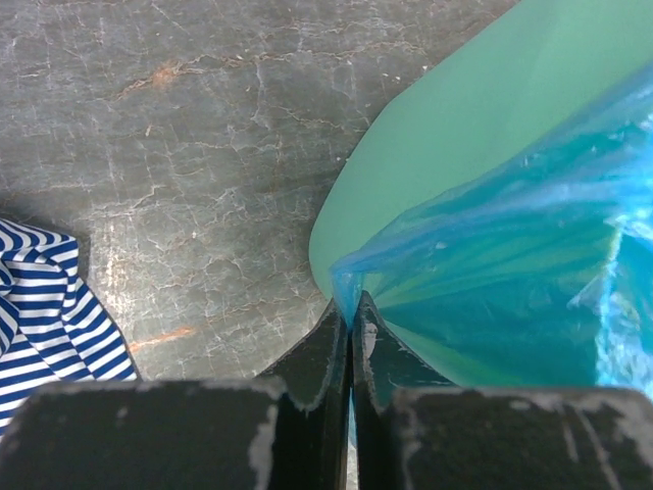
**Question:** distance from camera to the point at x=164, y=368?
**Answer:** approximately 29.9 centimeters

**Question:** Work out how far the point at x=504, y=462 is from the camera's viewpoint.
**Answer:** approximately 2.9 centimeters

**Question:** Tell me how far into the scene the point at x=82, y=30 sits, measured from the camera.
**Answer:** approximately 27.9 centimeters

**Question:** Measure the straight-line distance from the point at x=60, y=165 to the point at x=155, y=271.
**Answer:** approximately 8.4 centimeters

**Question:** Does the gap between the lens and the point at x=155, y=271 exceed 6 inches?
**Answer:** yes

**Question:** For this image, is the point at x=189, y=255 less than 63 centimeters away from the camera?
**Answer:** yes

